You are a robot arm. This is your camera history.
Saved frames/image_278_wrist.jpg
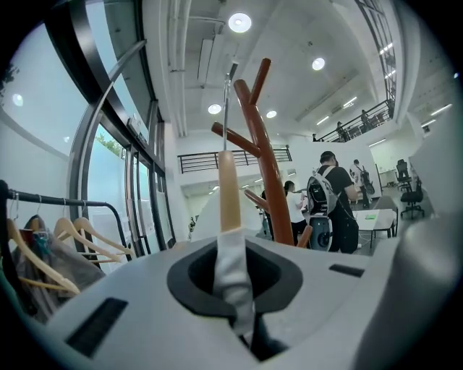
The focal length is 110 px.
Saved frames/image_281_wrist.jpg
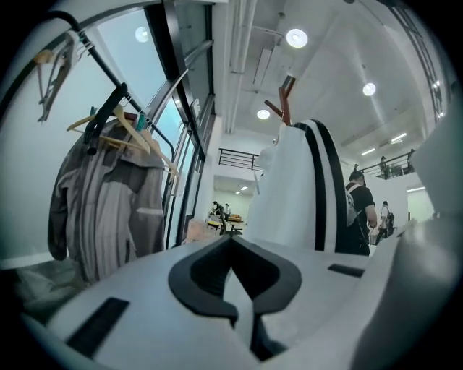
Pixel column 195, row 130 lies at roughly 6.7 feet from the camera.
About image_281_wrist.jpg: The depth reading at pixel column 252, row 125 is 16.2 feet.
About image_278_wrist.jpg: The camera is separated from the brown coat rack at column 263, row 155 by 0.6 feet.
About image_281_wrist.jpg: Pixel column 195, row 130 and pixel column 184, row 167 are 2.5 feet apart.
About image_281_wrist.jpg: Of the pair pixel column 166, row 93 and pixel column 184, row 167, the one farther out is pixel column 184, row 167.
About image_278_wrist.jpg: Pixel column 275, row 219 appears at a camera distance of 0.6 feet.
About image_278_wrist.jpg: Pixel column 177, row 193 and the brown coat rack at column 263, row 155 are 11.4 feet apart.
